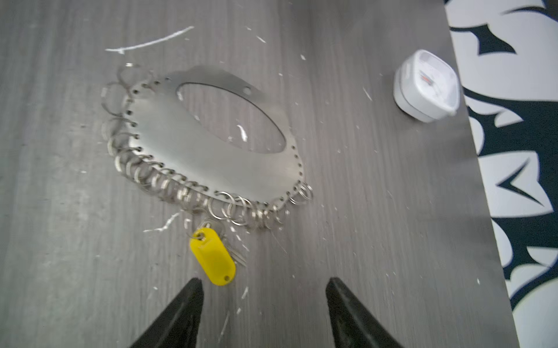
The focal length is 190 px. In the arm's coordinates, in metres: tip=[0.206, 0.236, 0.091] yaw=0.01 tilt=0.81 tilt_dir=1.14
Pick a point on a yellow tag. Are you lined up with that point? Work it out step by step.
Yellow tag: at (208, 248)
Spot straight below the gripper: (226, 262)
Gap right in the image ≈ -0.015 m
Gap up in the image ≈ 0.011 m
Image right, in the arm's axes = (cos(yaw), sin(yaw)) = (cos(0.01), sin(0.01)) = (1.000, 0.010)
Image up, in the arm's axes = (-sin(yaw), cos(yaw)) = (-0.010, 1.000)
Move = gap right × image right + gap up × image up = -0.015 × (1.000, 0.010) + 0.011 × (-0.010, 1.000) = (-0.015, 0.011) m
Target = tip + move = (0.206, 0.236) + (-0.015, 0.011) = (0.191, 0.247) m
Distance to move = √((-0.015)² + 0.011²) = 0.019 m
Lined up (within 0.02 m)? 0.019 < 0.02, so yes
